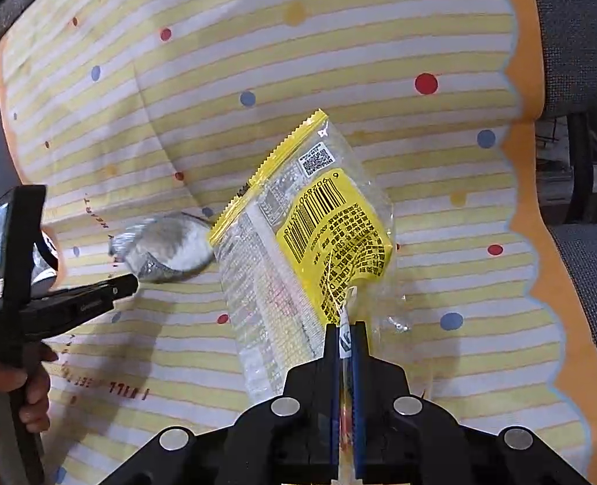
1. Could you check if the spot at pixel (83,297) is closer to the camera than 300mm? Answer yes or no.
Yes
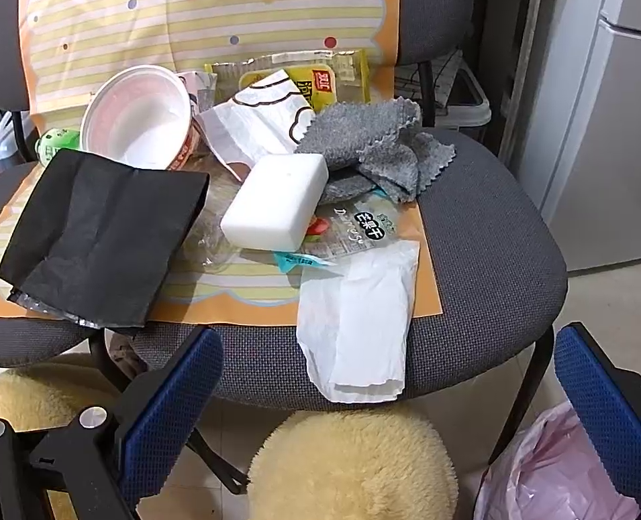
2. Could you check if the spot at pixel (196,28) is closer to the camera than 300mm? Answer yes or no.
No
